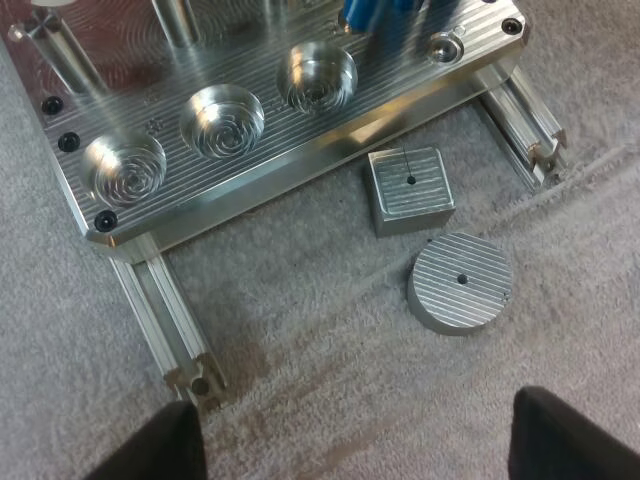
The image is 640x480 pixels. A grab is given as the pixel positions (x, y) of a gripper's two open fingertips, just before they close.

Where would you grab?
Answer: [[393, 258], [508, 332]]

